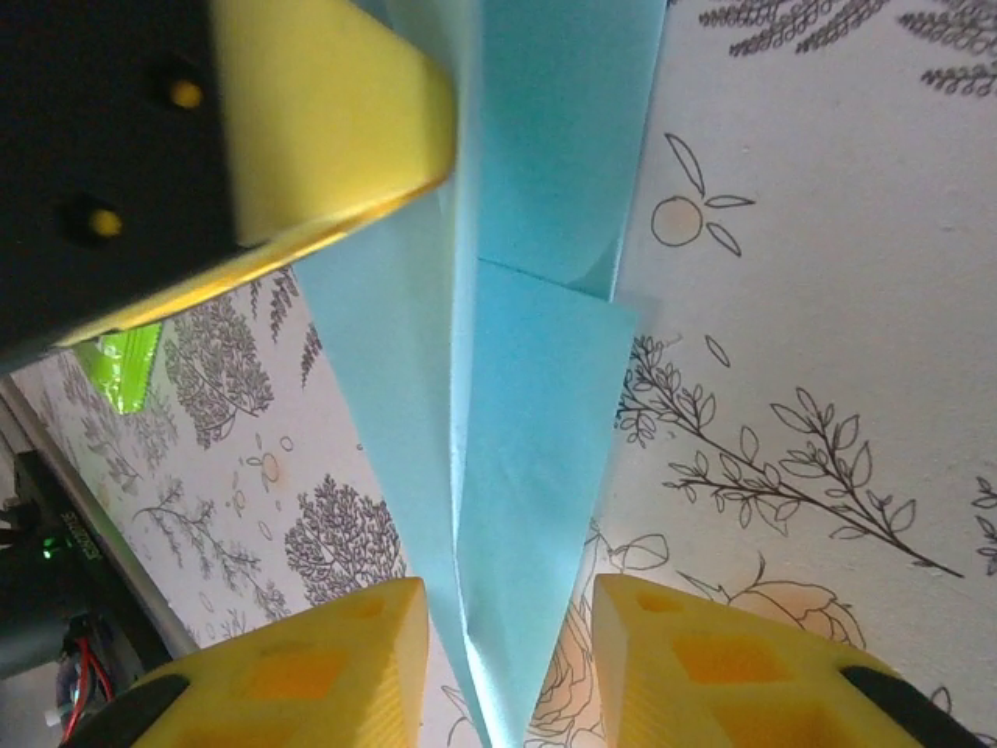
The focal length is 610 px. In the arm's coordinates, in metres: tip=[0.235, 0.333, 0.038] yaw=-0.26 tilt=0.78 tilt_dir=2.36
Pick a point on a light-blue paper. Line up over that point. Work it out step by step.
Light-blue paper: at (475, 359)
Spot straight below the gripper: (599, 555)
Error right in the picture ≈ -0.024 m
Error up in the picture ≈ 0.036 m
Picture right, in the arm's axes = (cos(yaw), sin(yaw)) = (cos(-0.26), sin(-0.26)) = (0.966, -0.257)
Picture up, in the arm's axes = (-sin(yaw), cos(yaw)) = (0.257, 0.966)
Move = error right × picture right + error up × picture up = -0.024 × (0.966, -0.257) + 0.036 × (0.257, 0.966) = (-0.014, 0.041) m
New position = tip + move = (0.235, 0.333) + (-0.014, 0.041) = (0.221, 0.374) m
Distance to move = √((-0.014)² + 0.041²) = 0.043 m
Already lined up (within 0.02 m)? 0.043 ≥ 0.02, so no
